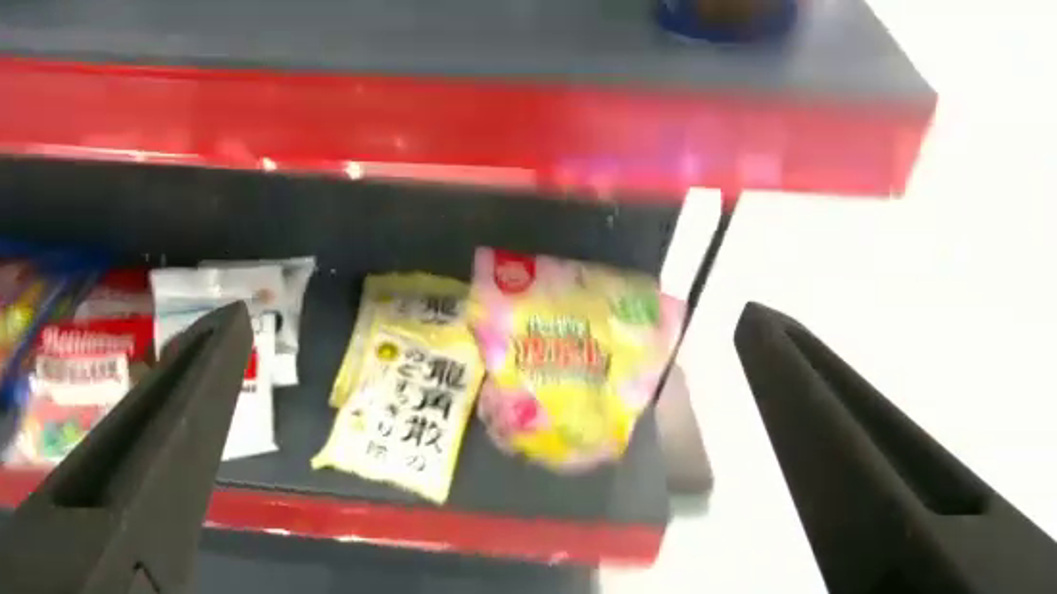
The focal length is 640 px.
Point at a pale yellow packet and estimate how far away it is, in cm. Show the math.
Location: (404, 375)
Endpoints: (356, 386), (467, 419)
Apparent size = √((467 - 356)² + (419 - 386)²) = 116 px
Physical size ≈ 11.6 cm
Depth = focal length × physical size / apparent size = 640 × 11.6 / 116 = 64.0 cm
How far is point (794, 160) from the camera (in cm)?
26.0
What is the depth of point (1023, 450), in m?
1.224
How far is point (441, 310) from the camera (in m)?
0.722
